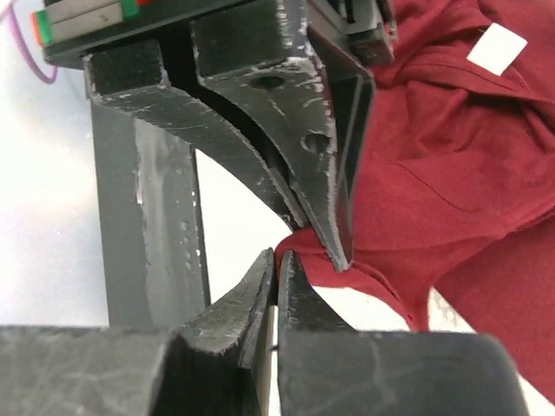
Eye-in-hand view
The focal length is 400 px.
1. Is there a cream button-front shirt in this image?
no
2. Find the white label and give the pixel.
(496, 48)
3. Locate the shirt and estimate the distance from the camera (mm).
(466, 173), 318 millimetres
